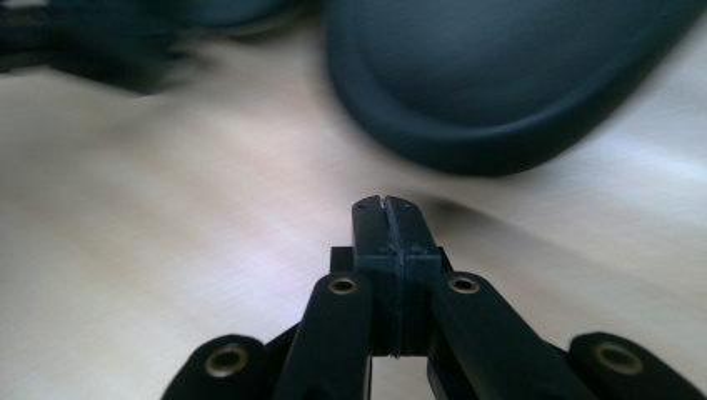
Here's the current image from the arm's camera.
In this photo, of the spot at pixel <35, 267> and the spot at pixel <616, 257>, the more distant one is the spot at pixel <35, 267>.
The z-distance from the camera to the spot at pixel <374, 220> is 8.9 cm.
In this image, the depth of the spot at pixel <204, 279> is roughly 14.1 cm.
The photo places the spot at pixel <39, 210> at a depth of 16.4 cm.
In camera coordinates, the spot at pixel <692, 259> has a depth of 10.8 cm.
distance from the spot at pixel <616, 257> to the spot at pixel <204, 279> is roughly 14.4 cm
